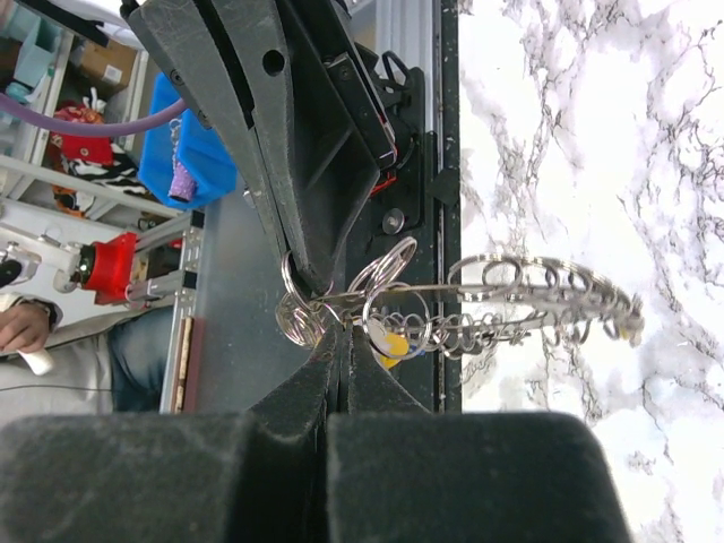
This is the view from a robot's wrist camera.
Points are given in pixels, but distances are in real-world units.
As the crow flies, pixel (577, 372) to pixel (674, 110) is 8.4 in.
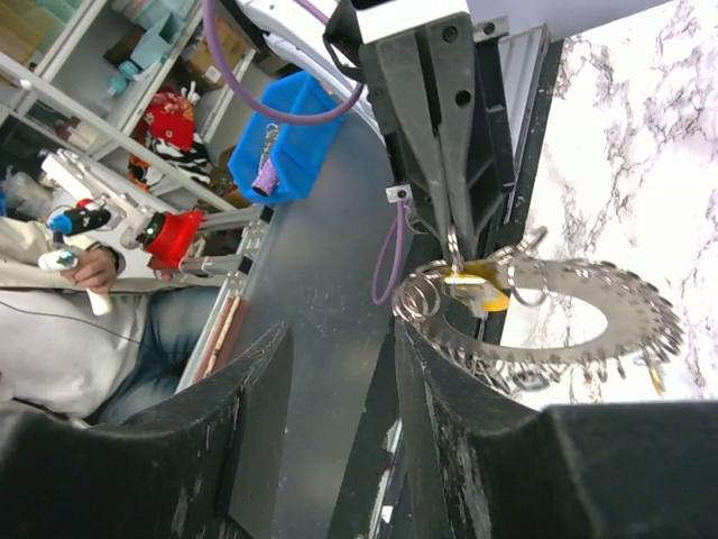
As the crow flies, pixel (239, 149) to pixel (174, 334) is 18.8 in.
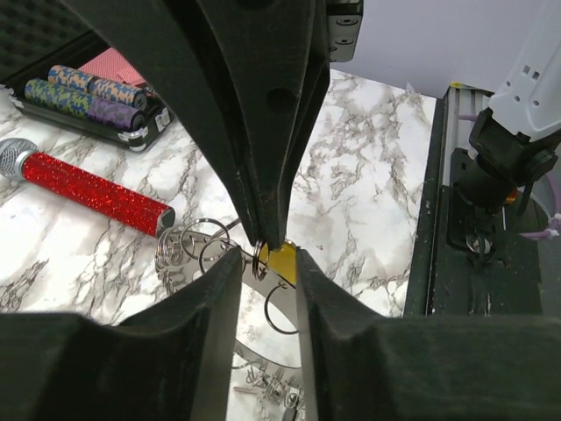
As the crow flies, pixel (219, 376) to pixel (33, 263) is 14.4 in.
